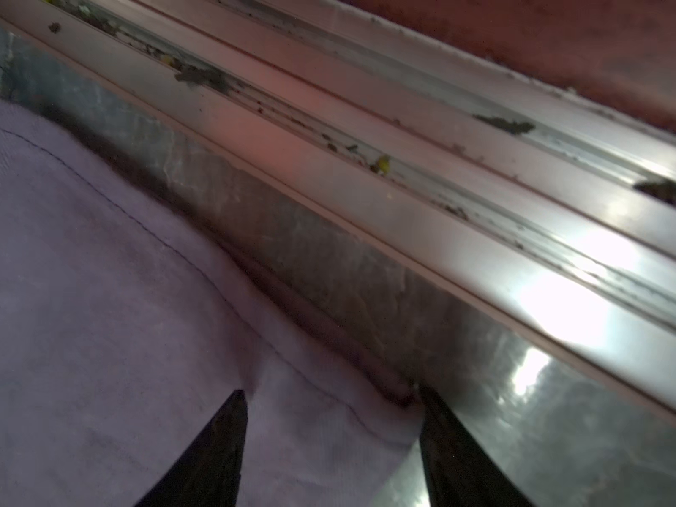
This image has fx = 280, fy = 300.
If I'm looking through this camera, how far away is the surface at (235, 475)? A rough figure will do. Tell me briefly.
Close to 8 cm.
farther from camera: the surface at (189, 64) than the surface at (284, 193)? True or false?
True.
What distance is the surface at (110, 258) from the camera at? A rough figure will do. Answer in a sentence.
Its depth is about 11 cm.
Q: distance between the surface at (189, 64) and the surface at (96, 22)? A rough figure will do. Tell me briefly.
Best guess: 6 cm.
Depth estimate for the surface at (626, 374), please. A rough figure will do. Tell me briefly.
About 9 cm from the camera.
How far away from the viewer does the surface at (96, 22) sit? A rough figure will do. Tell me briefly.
Somewhere near 14 cm.
